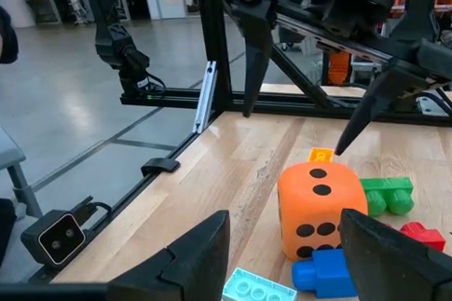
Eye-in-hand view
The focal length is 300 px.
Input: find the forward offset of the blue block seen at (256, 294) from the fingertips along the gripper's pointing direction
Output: 0.122 meters or so.
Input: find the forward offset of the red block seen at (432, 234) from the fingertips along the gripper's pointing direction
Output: 0.154 meters or so.
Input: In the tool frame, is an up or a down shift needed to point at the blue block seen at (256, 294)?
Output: To aim directly at the blue block seen at (256, 294), the end effector must shift, in its own frame, down.
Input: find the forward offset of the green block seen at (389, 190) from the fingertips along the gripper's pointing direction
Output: 0.226 meters or so.
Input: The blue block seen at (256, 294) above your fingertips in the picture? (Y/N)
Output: N.
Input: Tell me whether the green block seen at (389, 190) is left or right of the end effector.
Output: Confirmed: right.
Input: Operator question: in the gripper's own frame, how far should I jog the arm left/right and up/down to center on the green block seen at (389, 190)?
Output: It's 0.147 meters to the right and 0.092 meters down.
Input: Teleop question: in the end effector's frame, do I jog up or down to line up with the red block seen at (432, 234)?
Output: In gripper coordinates, the vertical direction toward the red block seen at (432, 234) is down.
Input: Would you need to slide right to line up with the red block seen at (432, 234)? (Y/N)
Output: Y
